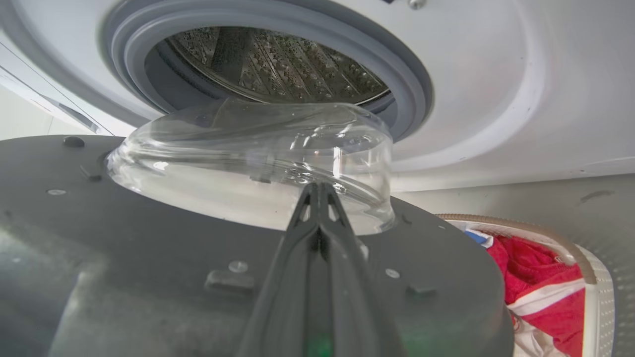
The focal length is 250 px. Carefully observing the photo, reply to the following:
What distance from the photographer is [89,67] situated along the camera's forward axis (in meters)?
0.230

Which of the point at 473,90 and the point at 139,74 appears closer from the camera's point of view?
the point at 473,90

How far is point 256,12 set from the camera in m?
0.150

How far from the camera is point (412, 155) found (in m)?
0.367

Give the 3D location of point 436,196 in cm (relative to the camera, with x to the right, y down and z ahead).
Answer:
(29.0, 4.7, 58.3)

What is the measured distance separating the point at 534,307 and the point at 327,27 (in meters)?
0.495

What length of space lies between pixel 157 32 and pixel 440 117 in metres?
0.257

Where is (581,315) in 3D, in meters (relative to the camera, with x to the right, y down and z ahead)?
(0.372, 0.193, 0.317)

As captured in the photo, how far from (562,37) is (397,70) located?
0.096 m

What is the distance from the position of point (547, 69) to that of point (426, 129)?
146 millimetres

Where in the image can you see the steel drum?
(278, 65)

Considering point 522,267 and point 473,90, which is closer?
point 473,90

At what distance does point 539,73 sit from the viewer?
143 millimetres

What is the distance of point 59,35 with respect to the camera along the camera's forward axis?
0.180m

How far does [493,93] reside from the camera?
7.64 inches

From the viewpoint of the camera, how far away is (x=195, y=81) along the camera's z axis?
35.8 centimetres

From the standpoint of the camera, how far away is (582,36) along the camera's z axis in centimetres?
11.0

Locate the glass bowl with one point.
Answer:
(248, 163)

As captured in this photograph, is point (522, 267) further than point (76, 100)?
Yes
